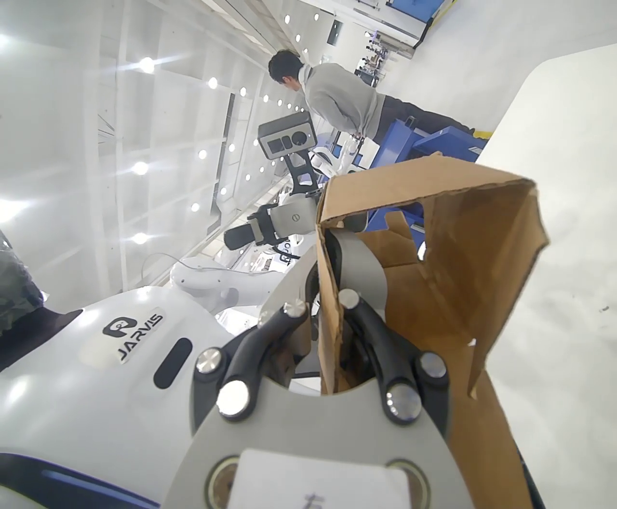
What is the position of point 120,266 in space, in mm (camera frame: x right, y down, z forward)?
(-3503, 438, 3978)

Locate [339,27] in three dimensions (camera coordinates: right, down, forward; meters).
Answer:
(0.691, -5.811, 5.951)

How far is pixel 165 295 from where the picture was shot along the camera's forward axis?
1.128 ft

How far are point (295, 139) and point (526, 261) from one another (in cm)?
25.1

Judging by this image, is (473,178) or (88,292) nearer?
(473,178)

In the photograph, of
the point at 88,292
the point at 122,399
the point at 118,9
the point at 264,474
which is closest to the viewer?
the point at 264,474

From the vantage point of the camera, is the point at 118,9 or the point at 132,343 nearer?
the point at 132,343

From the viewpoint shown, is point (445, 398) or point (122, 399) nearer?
point (445, 398)

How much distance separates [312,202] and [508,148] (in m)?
0.568

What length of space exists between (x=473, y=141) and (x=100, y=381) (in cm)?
98.1

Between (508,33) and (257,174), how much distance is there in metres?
5.997

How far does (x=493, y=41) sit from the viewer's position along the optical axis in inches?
83.37

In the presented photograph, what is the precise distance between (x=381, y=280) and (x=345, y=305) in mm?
23

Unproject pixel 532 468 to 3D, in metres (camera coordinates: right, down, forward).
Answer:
(0.283, 0.294, 0.258)

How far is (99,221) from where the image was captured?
11.106ft

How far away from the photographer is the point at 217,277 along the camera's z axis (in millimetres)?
513

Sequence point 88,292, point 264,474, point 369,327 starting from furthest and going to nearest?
point 88,292, point 369,327, point 264,474

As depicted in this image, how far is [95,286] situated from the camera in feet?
11.768

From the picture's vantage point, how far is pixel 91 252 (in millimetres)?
3393

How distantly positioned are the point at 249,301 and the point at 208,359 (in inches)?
20.03

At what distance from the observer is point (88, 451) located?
0.182 metres

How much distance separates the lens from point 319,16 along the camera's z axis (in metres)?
5.929

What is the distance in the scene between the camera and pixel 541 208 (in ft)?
1.313
